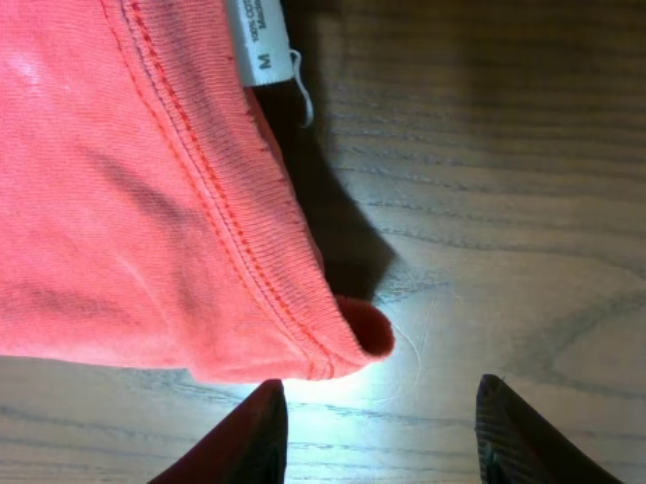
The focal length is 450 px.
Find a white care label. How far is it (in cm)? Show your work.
Location: (258, 27)
Edges: (235, 44), (286, 34)
Size in the image = √((286 − 235)² + (44 − 34)²) = 52 px
Physical size ≈ 1.3 cm
Depth = focal length × physical size / size in the image = 450 × 1.3 / 52 = 11.2 cm
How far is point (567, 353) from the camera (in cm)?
17.1
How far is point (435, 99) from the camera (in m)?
0.13
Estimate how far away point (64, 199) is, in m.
0.13
